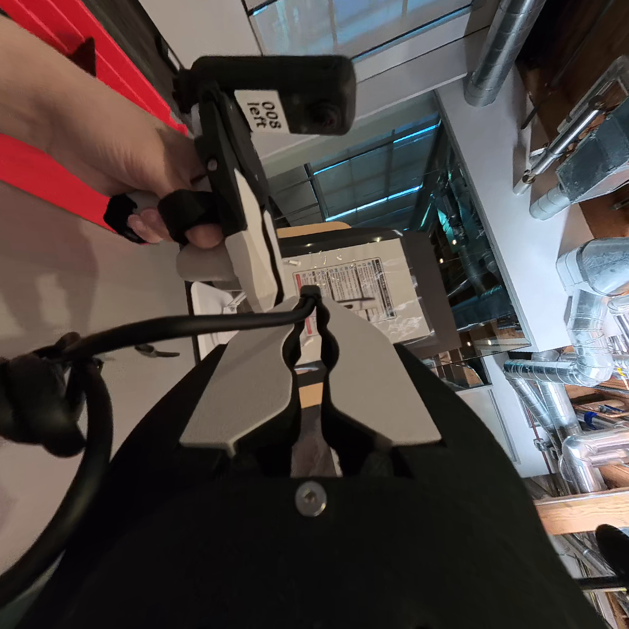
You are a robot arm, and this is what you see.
**From this vantage point, how far off is the point at (457, 219) in millimetres? Don't use digits.**
Four thousand twenty-four millimetres

**I need to know if the point at (170, 347) is closer than 1000 millimetres to the camera. (Y/N)**
Y

**Who's closer to the camera, the point at (519, 96) or the point at (157, 97)?**
The point at (157, 97)

**From the camera, how far is the point at (157, 16) in millimetres? Don't use digits.**
Two thousand sixty millimetres

**Which sits in front relative to the camera, the point at (279, 358) or the point at (79, 29)?**
The point at (279, 358)

**Between the point at (457, 219) and the point at (157, 16), how far is it in millimetres? Don't use digits.**
Four thousand twenty-six millimetres

